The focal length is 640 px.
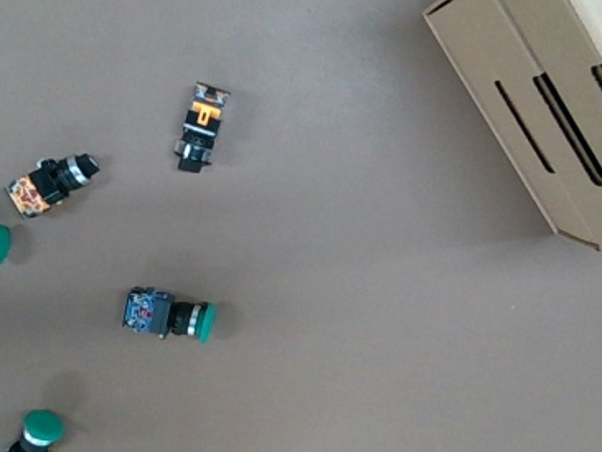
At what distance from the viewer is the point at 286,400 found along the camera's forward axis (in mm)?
628

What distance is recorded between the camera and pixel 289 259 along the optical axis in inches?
23.76

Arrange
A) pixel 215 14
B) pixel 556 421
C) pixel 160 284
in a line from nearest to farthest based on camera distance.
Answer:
pixel 215 14, pixel 160 284, pixel 556 421

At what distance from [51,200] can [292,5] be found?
0.272 meters

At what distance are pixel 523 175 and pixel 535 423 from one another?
10.09 inches

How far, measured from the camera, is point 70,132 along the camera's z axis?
574mm

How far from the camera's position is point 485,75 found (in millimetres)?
520

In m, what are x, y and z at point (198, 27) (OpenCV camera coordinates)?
(-0.090, -0.174, 0.565)

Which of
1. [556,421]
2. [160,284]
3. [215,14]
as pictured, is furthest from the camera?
[556,421]

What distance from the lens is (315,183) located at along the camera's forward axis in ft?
1.945

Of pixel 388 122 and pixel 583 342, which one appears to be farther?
pixel 583 342

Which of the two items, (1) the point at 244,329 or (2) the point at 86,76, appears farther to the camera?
(1) the point at 244,329

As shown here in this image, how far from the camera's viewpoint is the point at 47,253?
0.591 m

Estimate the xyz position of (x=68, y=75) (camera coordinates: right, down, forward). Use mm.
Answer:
(-205, -133, 566)

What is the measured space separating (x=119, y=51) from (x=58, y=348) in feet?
0.933

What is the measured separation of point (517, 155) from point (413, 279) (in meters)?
0.148

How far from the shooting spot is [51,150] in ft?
1.889

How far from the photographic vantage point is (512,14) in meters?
0.404

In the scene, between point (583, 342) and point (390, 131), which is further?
point (583, 342)

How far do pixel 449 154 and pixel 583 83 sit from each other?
22.2 centimetres

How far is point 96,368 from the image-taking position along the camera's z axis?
2.009 feet

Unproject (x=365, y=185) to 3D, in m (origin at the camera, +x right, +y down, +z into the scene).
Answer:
(0.060, -0.037, 0.595)

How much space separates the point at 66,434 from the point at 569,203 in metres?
0.515
